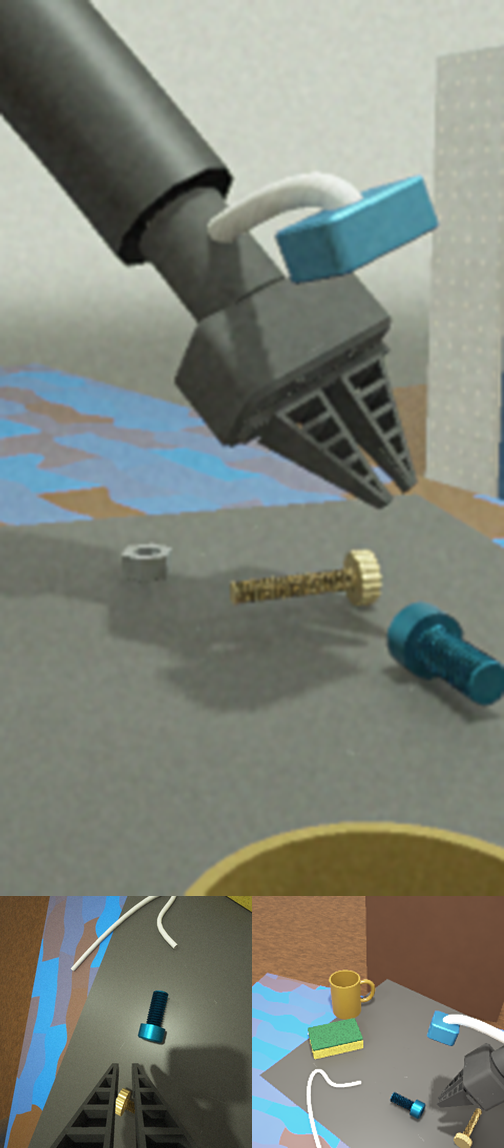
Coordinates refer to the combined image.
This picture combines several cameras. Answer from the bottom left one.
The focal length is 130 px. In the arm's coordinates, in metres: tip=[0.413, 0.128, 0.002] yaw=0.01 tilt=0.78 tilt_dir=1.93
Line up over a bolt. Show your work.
Bolt: at (155, 1018)
Where the gripper would land, going straight down: (143, 1058)
Error right in the picture ≈ 0.020 m
Error up in the picture ≈ 0.049 m
Picture right, in the arm's axes = (cos(yaw), sin(yaw)) = (cos(0.01), sin(0.01)) = (1.000, 0.010)
Picture up, in the arm's axes = (-sin(yaw), cos(yaw)) = (-0.010, 1.000)
Move = error right * picture right + error up * picture up = 0.020 * (1.000, 0.010) + 0.049 * (-0.010, 1.000) = (0.020, 0.049) m
Target = tip + move = (0.413, 0.128) + (0.020, 0.049) = (0.433, 0.177) m
Distance to move = sqrt(0.020^2 + 0.049^2) = 0.053 m
Already lined up (within 0.02 m)? 0.053 >= 0.02, so no
